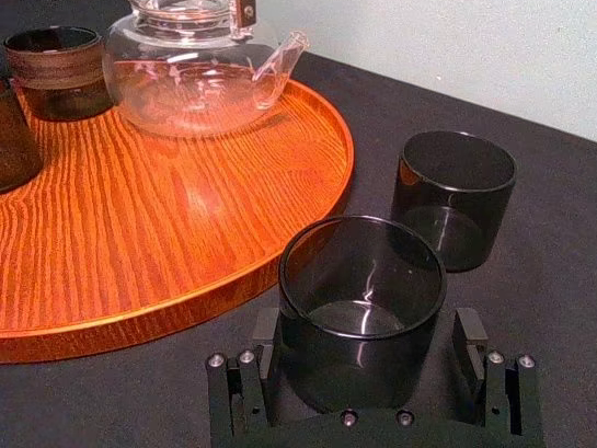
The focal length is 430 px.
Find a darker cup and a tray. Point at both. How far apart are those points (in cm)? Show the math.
Darker cup: at (456, 217), depth ≈ 22.5 cm
Tray: at (142, 234), depth ≈ 25.1 cm
Difference in the image plane ≈ 17.7 cm
Depth difference = 25.1 − 22.5 = 2.6 cm
Distance = √(difference in the image plane² + depth difference²) = √(17.7² + 2.6²) = 17.9 cm
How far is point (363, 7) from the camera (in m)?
0.483
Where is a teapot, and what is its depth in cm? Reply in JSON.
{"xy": [195, 67], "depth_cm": 31.2}
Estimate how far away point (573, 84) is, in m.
0.394
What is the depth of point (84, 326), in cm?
18.1
